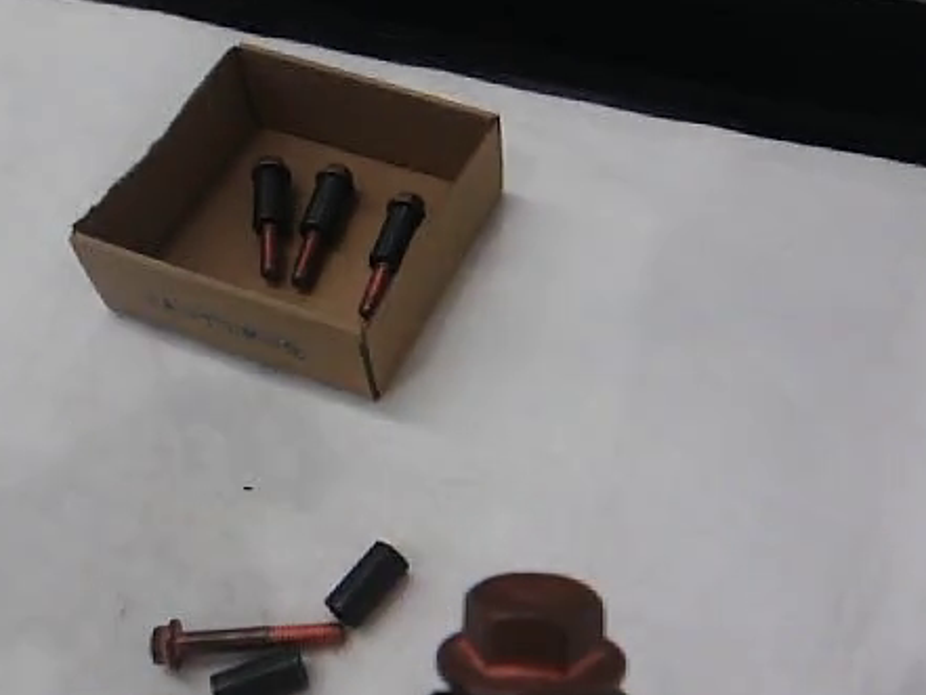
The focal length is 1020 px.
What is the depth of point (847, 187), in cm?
53.8
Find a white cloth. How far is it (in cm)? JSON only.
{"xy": [840, 412], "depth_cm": 46.9}
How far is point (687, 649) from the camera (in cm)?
41.5
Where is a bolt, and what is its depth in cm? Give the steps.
Pixel: (173, 643)
Edge pixels: (152, 644), (341, 644)
Apparent span = 341 - 152 = 189 px
True span ≈ 7.3 cm
Distance from the camera = focal length * true span / apparent span = 1020 * 7.3 / 189 = 39.4 cm
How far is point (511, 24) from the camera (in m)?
0.633
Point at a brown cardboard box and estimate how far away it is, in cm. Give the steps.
Pixel: (389, 133)
Edge pixels: (141, 160), (456, 265)
Apparent span = sqrt((456 - 141)^2 + (265 - 160)^2) = 332 px
True span ≈ 16.3 cm
Distance from the camera = focal length * true span / apparent span = 1020 * 16.3 / 332 = 50.1 cm
